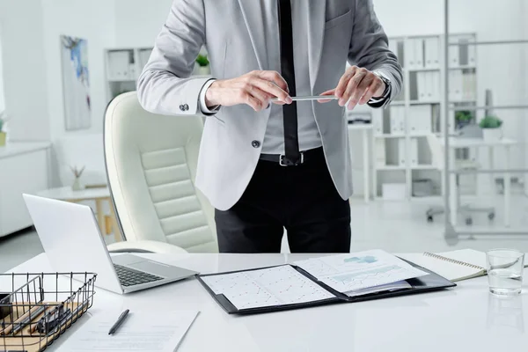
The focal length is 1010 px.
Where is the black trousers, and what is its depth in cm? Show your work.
Position in the image: (287, 210)
Opposite edges: (216, 223), (347, 201)
Apparent size = sqrt((347 - 216)**2 + (223 - 201)**2) = 133 px
True size ~ 32.6 cm
Depth = focal length * true size / apparent size = 1010 * 32.6 / 133 = 247.6 cm
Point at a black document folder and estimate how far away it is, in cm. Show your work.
Position in the image: (337, 297)
Opposite edges: (214, 297), (455, 285)
Apparent size = sqrt((455 - 214)**2 + (297 - 285)**2) = 241 px
True size ~ 48.8 cm
Depth = focal length * true size / apparent size = 1010 * 48.8 / 241 = 204.5 cm
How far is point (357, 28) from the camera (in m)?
2.558
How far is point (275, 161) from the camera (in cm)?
245.3
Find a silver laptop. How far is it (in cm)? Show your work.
Position in the image: (91, 249)
Opposite edges: (24, 198), (187, 277)
Apparent size = sqrt((187 - 24)**2 + (277 - 198)**2) = 181 px
True size ~ 37.8 cm
Depth = focal length * true size / apparent size = 1010 * 37.8 / 181 = 210.9 cm
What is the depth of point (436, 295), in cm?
201.2
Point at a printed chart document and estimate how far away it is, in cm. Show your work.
Position in the image: (267, 288)
Opposite edges: (203, 281), (333, 295)
Apparent size = sqrt((333 - 203)**2 + (295 - 281)**2) = 131 px
True size ~ 26.7 cm
Depth = focal length * true size / apparent size = 1010 * 26.7 / 131 = 205.9 cm
